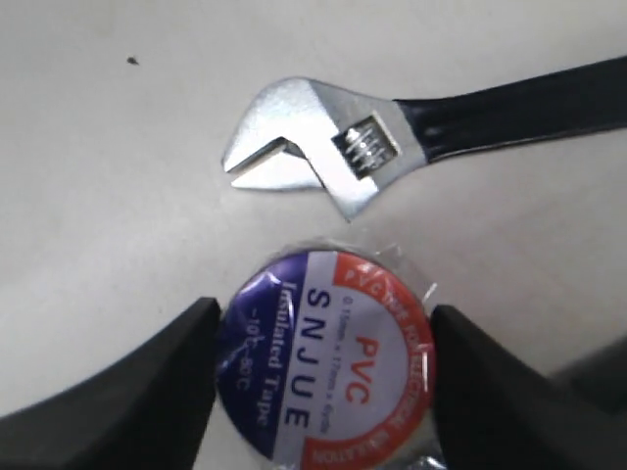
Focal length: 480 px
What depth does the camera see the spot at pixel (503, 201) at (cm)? ~16.0 cm
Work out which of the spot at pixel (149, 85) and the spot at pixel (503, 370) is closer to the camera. The spot at pixel (503, 370)
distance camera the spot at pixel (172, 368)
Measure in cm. ~9.0 cm
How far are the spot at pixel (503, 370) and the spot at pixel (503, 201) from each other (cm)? ~8.2 cm
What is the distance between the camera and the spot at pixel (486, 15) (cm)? ~15.5 cm
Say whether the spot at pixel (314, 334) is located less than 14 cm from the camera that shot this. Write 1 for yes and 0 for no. 1
